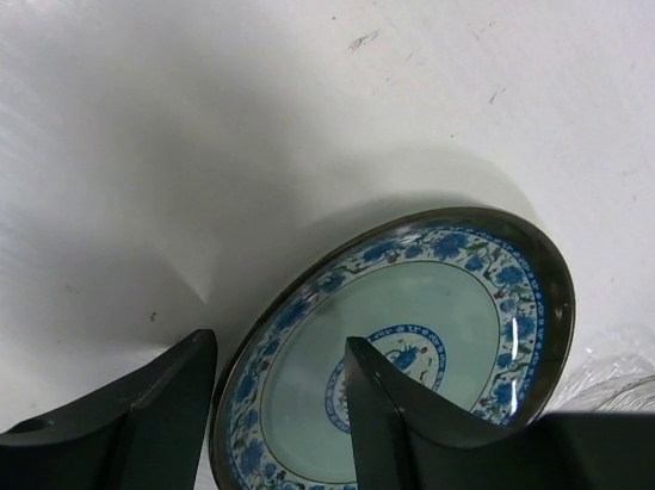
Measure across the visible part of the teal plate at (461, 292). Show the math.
Actual span ≈ 14.2 cm
Edge pixels: (218, 483), (556, 249)
Span in pixels = √((556 - 218)² + (483 - 249)²) = 411 px
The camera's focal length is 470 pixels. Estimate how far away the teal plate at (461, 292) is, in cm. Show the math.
Distance = focal length · actual span / span in pixels = 470 · 14.2 / 411 = 16.2 cm
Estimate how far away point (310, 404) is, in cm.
17.4
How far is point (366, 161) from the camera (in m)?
0.141
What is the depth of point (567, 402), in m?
0.244
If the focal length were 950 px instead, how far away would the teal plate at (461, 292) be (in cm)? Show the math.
Distance = focal length · actual span / span in pixels = 950 · 14.2 / 411 = 32.8 cm
